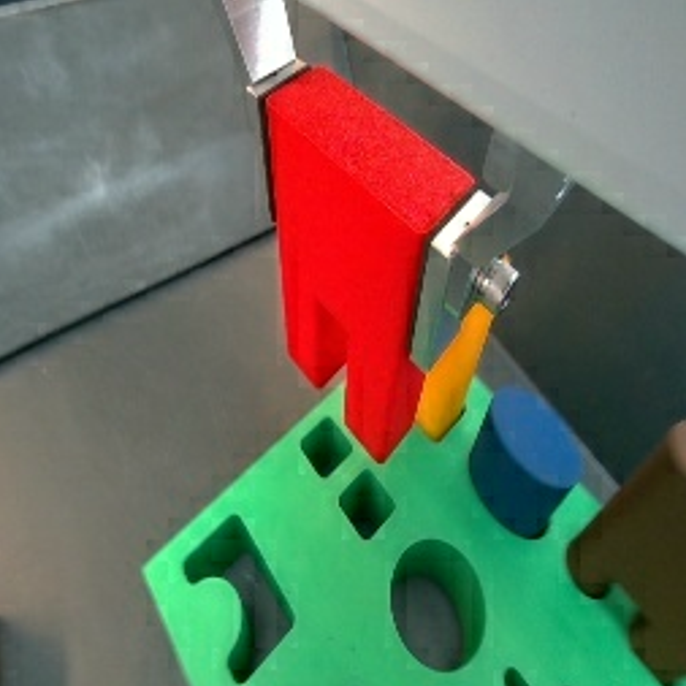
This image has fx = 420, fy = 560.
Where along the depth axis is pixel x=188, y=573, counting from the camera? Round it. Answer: 25 cm
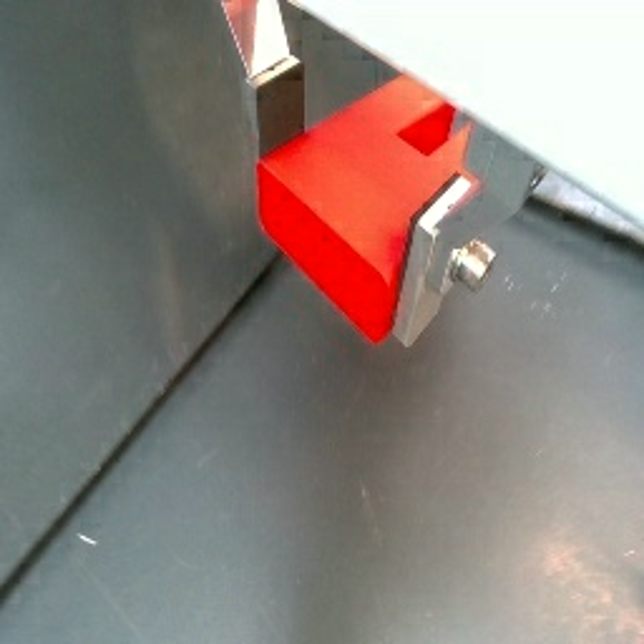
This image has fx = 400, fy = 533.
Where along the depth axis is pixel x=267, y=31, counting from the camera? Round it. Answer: 14 cm
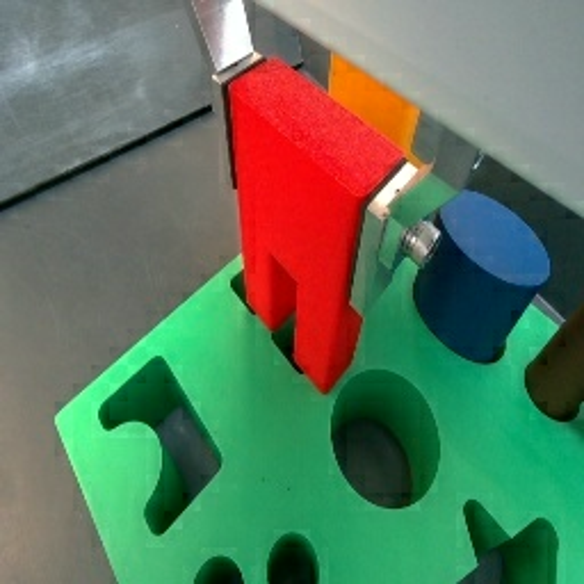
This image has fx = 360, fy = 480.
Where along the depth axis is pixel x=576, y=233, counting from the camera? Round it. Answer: 24 cm
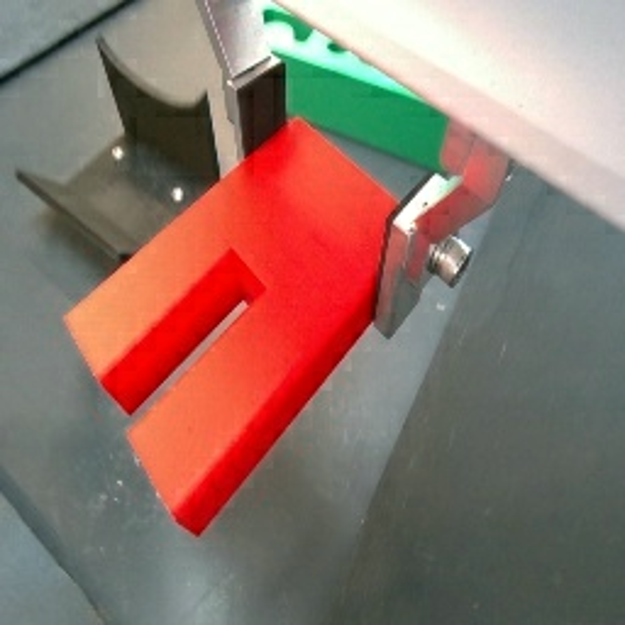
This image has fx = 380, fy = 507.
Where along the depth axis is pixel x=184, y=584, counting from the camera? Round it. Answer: 21 cm
